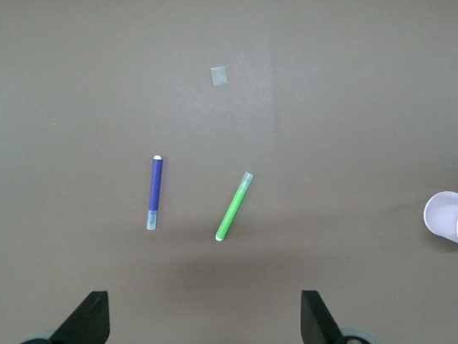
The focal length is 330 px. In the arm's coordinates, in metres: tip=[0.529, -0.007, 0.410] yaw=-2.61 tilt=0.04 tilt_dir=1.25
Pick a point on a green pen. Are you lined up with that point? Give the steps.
Green pen: at (235, 203)
Where the gripper would land: (227, 184)
Gap right in the image ≈ 0.014 m
Gap up in the image ≈ -0.033 m
Image right, in the arm's axes = (cos(yaw), sin(yaw)) = (cos(-2.61), sin(-2.61)) = (-0.862, -0.507)
Image up, in the arm's axes = (-sin(yaw), cos(yaw)) = (0.507, -0.862)
Move = gap right × image right + gap up × image up = 0.014 × (-0.862, -0.507) + (-0.033) × (0.507, -0.862) = (-0.029, 0.021) m
Goal = tip + move = (0.529, -0.007) + (-0.029, 0.021) = (0.500, 0.014) m
Length of the move = √((-0.029)² + 0.021²) = 0.036 m
Lined up (within 0.02 m)? 0.036 ≥ 0.02, so no
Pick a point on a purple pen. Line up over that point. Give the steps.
Purple pen: at (157, 161)
Where the gripper would land: (227, 184)
Gap right in the image ≈ -0.120 m
Gap up in the image ≈ 0.045 m
Image right, in the arm's axes = (cos(yaw), sin(yaw)) = (cos(-2.61), sin(-2.61)) = (-0.862, -0.507)
Image up, in the arm's axes = (-sin(yaw), cos(yaw)) = (0.507, -0.862)
Move = gap right × image right + gap up × image up = -0.120 × (-0.862, -0.507) + 0.045 × (0.507, -0.862) = (0.126, 0.022) m
Goal = tip + move = (0.529, -0.007) + (0.126, 0.022) = (0.655, 0.015) m
Length of the move = √(0.126² + 0.022²) = 0.128 m
Lined up to begin with (within 0.02 m)? 0.128 ≥ 0.02, so no
